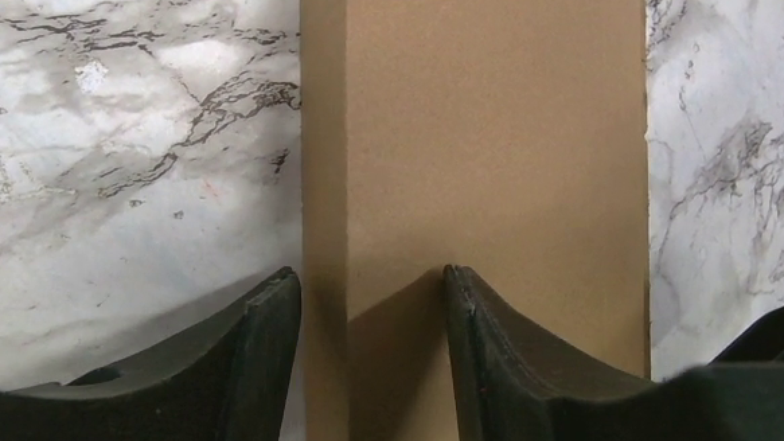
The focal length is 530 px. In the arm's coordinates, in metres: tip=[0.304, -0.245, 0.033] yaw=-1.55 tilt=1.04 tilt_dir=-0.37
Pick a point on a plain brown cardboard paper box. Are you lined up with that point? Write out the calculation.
Plain brown cardboard paper box: pixel (475, 104)
Where the gripper would land, going straight down: (372, 278)
Error right in the picture ≈ 0.026 m
Error up in the picture ≈ 0.049 m
Picture right, in the arm's axes = (cos(yaw), sin(yaw)) = (cos(-1.55), sin(-1.55)) = (0.021, -1.000)
Picture up, in the arm's axes = (-sin(yaw), cos(yaw)) = (1.000, 0.021)
Move = error right × picture right + error up × picture up = 0.026 × (0.021, -1.000) + 0.049 × (1.000, 0.021) = (0.050, -0.025) m
New position = tip + move = (0.304, -0.245) + (0.050, -0.025) = (0.354, -0.270) m
Length of the move = √(0.050² + (-0.025)²) = 0.056 m
Lined up (within 0.02 m)? 0.056 ≥ 0.02, so no
